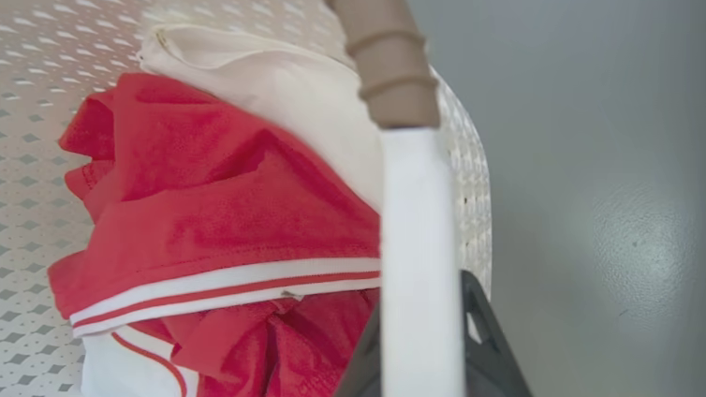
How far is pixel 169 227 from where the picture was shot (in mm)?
177

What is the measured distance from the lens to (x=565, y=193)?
0.651 ft

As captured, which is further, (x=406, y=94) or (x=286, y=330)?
(x=286, y=330)

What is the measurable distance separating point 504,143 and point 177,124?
138mm

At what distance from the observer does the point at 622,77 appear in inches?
7.32

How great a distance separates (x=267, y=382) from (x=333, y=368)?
0.089 feet

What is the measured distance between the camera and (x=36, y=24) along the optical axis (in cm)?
20.5

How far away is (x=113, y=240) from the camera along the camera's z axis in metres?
0.188

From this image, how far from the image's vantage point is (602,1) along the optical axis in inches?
7.39

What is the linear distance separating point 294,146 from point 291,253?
0.133ft

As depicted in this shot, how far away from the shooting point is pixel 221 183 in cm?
18.0

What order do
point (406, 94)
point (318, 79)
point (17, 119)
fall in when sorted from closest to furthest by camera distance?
point (406, 94) < point (318, 79) < point (17, 119)

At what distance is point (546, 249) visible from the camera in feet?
0.666

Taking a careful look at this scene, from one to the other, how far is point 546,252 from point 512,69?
85mm

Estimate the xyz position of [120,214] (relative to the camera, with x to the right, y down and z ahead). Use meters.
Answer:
(-0.090, 0.007, 0.189)

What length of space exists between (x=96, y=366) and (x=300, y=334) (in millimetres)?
99

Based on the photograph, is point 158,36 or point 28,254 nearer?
point 158,36

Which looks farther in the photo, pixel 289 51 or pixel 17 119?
pixel 17 119

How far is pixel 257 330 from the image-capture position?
0.588 feet

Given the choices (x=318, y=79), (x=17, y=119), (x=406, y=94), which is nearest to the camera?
(x=406, y=94)

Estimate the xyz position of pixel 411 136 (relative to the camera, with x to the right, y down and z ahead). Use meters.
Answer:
(0.009, -0.009, 0.069)

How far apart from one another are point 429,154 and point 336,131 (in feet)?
0.360

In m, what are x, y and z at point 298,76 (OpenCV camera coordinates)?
(-0.019, -0.044, 0.175)
